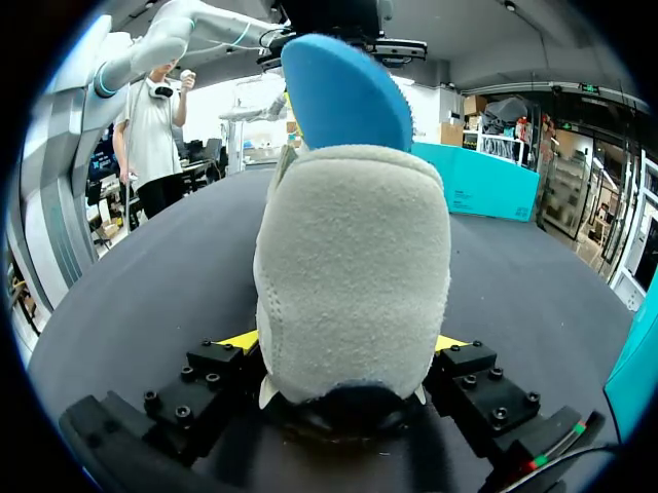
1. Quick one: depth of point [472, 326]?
Depth: 14.9 cm.
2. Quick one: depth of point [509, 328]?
Depth: 14.1 cm.
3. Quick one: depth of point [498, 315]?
Depth: 15.6 cm.
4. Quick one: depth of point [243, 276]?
Depth: 19.5 cm.
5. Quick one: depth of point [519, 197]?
Depth: 39.3 cm.
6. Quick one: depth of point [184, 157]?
Depth: 352.5 cm.
